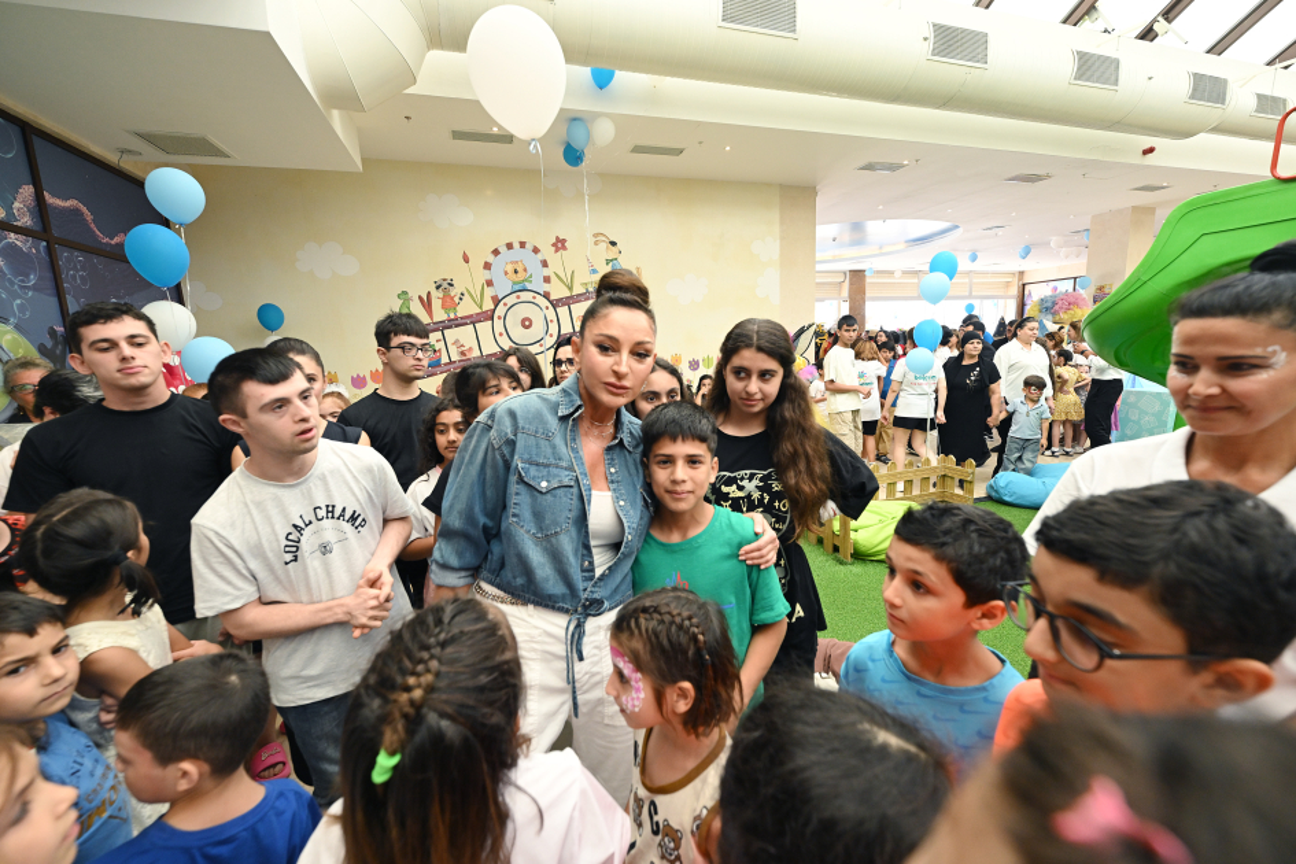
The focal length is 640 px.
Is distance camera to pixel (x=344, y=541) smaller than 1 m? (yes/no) No.
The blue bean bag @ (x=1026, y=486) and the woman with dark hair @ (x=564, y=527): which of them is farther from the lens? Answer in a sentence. Between the blue bean bag @ (x=1026, y=486) and the woman with dark hair @ (x=564, y=527), the object deeper in the scene is the blue bean bag.
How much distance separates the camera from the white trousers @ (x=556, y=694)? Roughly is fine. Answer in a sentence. The white trousers @ (x=556, y=694) lies at roughly 164 cm from the camera.
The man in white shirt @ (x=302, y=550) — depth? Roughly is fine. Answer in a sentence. Relative to the camera, the man in white shirt @ (x=302, y=550) sits at a depth of 165 cm.
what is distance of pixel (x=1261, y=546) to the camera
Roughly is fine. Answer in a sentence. From the viewpoint of this photo, pixel (x=1261, y=546) is 91 cm away.
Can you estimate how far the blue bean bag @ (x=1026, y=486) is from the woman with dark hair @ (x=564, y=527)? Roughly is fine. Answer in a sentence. Measured point to point, the woman with dark hair @ (x=564, y=527) and the blue bean bag @ (x=1026, y=486) are 429 cm apart.
